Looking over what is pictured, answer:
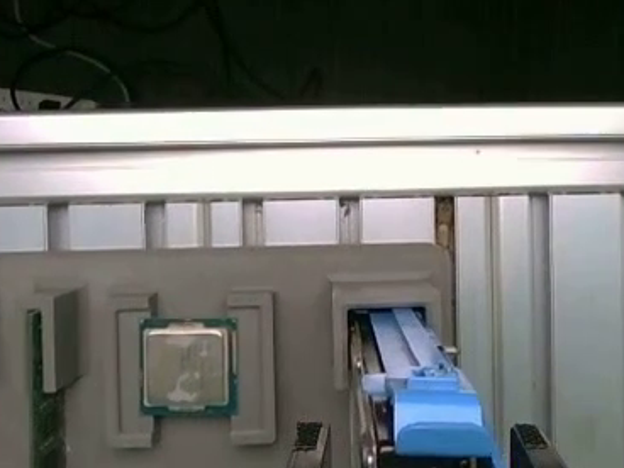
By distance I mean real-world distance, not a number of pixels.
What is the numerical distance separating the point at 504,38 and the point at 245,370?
0.94 m

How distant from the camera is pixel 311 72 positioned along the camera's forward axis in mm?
1083

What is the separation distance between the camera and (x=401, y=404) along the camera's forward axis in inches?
5.57

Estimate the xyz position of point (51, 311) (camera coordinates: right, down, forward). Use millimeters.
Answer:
(-93, 27, 254)

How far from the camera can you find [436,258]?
10.56 inches

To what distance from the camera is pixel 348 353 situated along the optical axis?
0.767 ft

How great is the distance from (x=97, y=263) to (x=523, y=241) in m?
0.17

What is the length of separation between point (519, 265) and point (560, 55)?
900 mm

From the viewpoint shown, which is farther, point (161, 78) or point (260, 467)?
point (161, 78)

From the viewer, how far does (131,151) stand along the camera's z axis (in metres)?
0.28

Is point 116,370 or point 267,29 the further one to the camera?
point 267,29

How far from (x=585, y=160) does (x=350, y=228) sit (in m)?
0.10

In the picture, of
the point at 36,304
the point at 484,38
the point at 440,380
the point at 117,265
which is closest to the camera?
the point at 440,380

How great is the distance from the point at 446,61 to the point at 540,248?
0.85 m

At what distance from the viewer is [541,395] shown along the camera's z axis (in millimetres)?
277

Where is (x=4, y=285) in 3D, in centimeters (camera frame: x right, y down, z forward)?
(-12.0, 2.0, 27.7)

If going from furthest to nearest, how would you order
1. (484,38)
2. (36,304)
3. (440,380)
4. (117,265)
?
(484,38) → (117,265) → (36,304) → (440,380)

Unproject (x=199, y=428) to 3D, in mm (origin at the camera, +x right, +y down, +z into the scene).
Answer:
(-44, 77, 276)

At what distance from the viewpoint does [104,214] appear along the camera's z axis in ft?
0.92

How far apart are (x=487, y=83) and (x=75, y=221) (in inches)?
35.62

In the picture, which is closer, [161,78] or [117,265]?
[117,265]

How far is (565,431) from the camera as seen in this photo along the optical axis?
0.28 metres

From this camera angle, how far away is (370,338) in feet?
0.71
